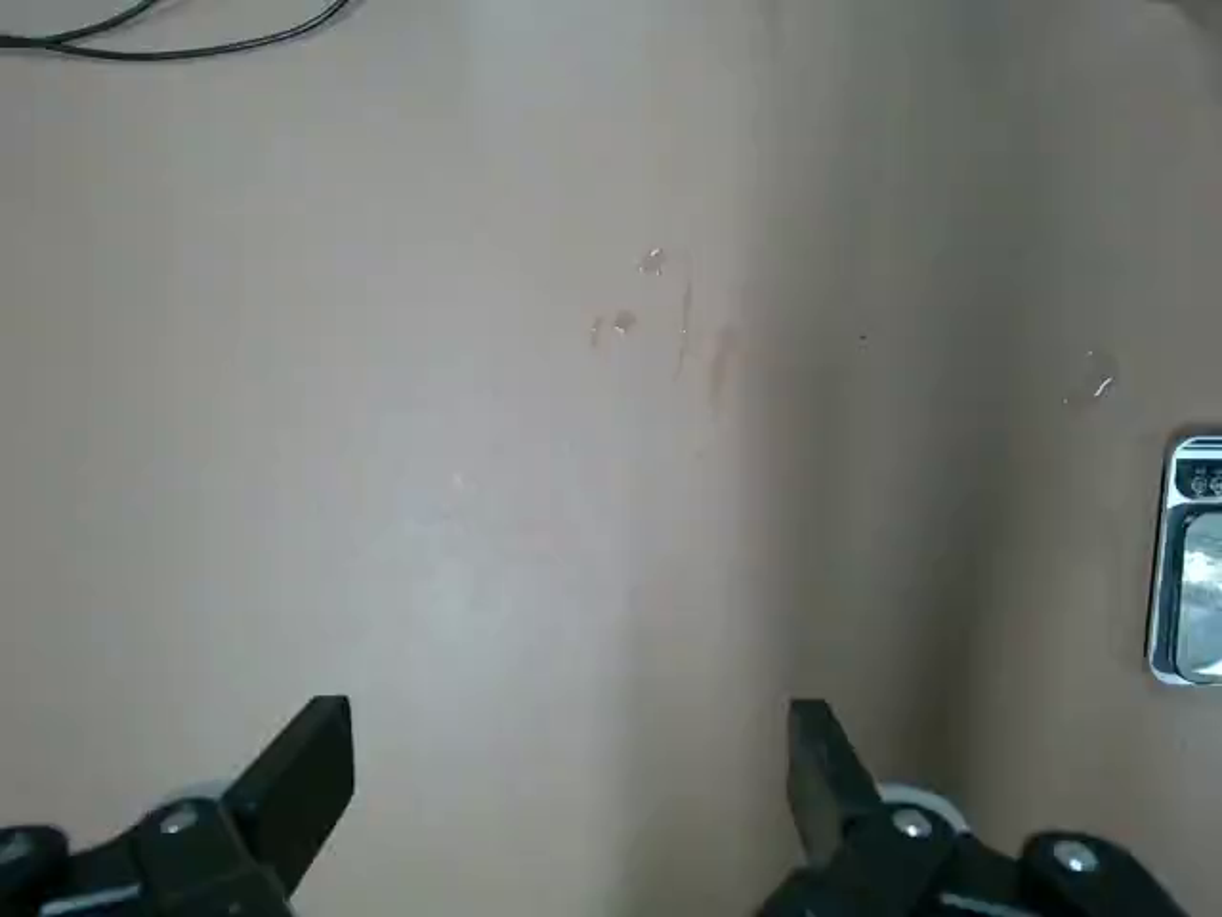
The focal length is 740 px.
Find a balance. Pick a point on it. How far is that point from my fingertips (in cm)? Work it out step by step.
Where the fingertips would meet: at (575, 709), depth: about 15.6 cm
Balance: at (1194, 566), depth: about 58.3 cm
Forward = object depth - fingertip depth = 58.3 - 15.6 = 42.7 cm
Right of the fingertips: about 46.9 cm
Down from the fingertips: about 2.7 cm
Distance = sqrt(forward^2 + right^2 + down^2) = sqrt(42.7^2 + 46.9^2 + 2.7^2) = 63.5 cm
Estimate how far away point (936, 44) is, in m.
0.562
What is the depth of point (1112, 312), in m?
0.584
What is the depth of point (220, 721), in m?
0.648
